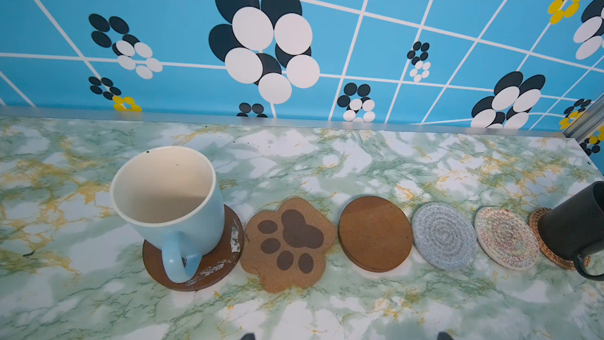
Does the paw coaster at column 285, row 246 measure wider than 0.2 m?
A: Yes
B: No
B
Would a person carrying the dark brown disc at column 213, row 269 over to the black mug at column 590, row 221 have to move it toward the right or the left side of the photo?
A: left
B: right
B
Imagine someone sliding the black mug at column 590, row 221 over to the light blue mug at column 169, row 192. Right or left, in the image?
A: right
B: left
B
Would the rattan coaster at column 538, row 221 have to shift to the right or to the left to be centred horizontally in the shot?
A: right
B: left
B
